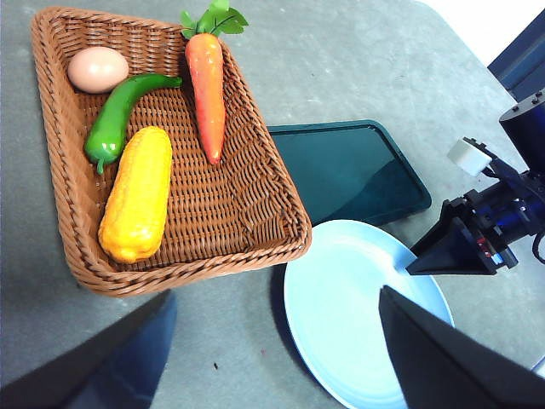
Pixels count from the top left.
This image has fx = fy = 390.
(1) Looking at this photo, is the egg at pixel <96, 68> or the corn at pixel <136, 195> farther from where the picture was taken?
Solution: The egg
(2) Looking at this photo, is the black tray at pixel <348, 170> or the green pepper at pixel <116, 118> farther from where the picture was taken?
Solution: The black tray
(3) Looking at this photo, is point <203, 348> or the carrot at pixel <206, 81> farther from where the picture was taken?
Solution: The carrot at pixel <206, 81>
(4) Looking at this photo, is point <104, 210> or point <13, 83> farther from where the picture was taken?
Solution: Point <13, 83>
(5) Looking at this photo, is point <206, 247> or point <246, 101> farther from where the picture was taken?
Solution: Point <246, 101>
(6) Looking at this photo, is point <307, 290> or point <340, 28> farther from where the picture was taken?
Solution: Point <340, 28>
